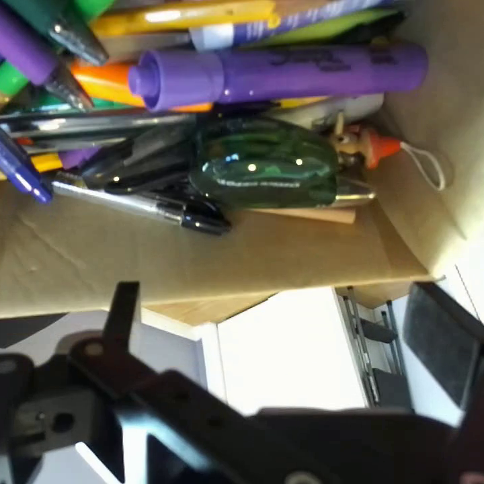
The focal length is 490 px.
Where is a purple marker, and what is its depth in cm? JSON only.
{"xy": [180, 78], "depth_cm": 14.8}
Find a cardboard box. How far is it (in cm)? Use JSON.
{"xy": [31, 259], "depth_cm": 21.1}
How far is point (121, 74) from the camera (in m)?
0.162
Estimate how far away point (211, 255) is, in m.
0.213
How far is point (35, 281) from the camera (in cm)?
20.7
